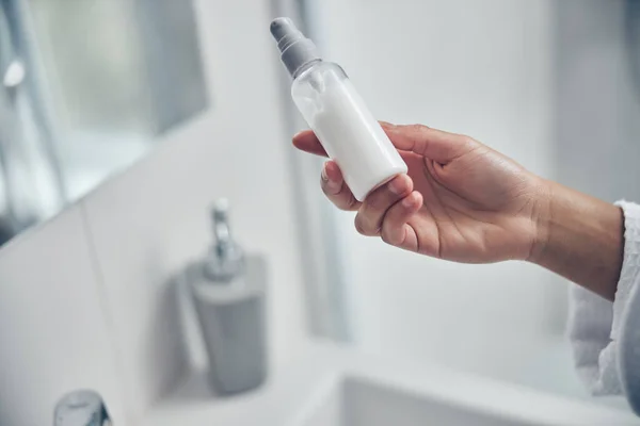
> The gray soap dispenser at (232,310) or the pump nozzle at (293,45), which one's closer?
The pump nozzle.
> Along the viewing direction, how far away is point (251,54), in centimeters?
About 103.2 cm.
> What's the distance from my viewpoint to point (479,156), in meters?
About 0.855 m.
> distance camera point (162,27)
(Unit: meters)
About 0.903 m.
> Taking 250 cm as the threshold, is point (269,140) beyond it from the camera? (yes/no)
No.
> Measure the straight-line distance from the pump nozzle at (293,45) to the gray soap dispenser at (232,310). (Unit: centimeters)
About 28.3 cm.
